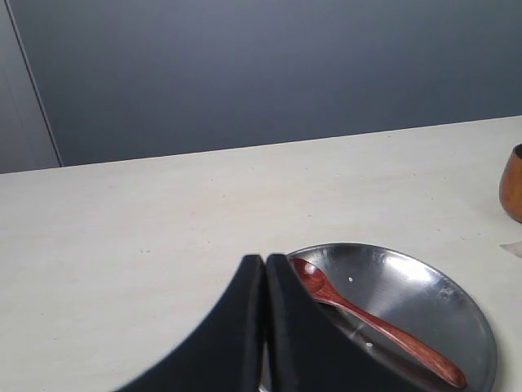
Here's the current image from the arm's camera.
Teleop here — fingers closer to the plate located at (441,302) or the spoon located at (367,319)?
the spoon
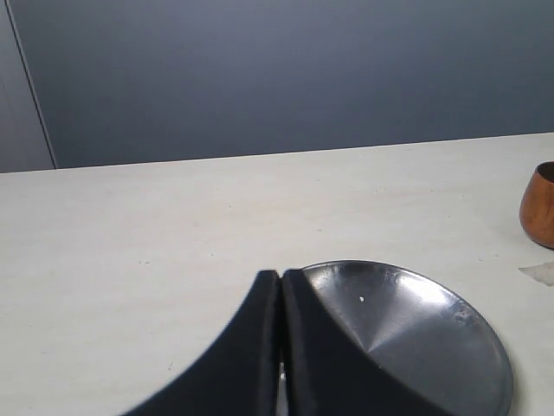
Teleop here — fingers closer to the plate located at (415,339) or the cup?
the plate
